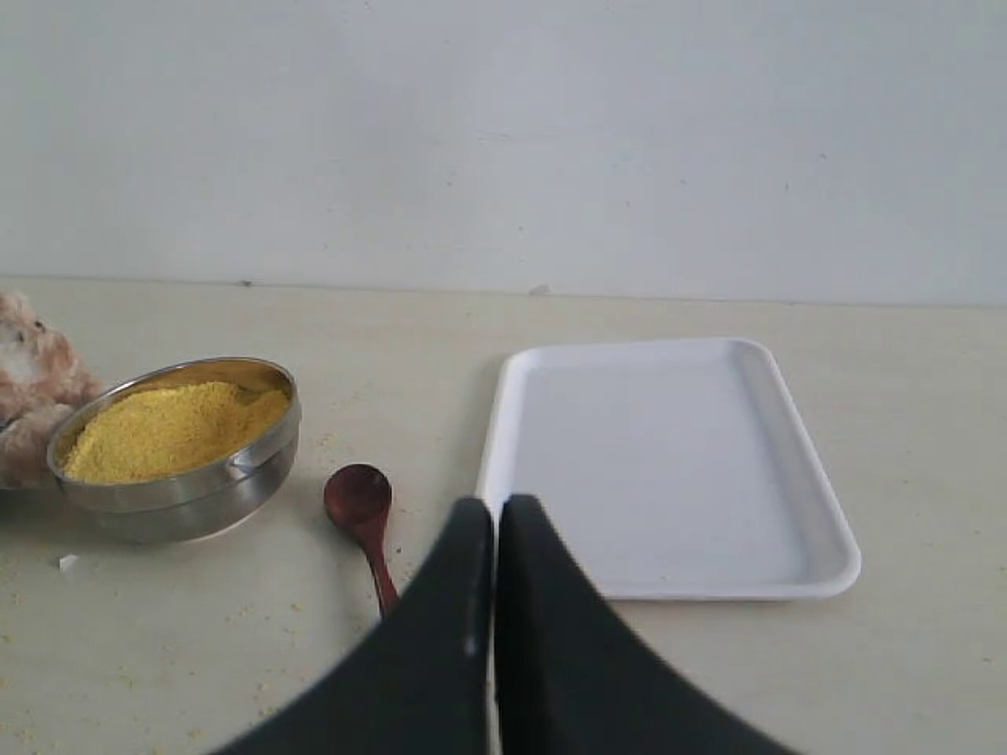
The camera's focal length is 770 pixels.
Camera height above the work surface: 11.5 inches
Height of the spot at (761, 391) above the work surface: 0.0 inches
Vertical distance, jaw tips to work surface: 8.2 inches
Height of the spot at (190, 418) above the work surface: 1.6 inches
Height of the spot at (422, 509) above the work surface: 0.0 inches
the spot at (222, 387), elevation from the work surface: 1.9 inches
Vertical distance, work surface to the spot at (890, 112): 6.1 inches
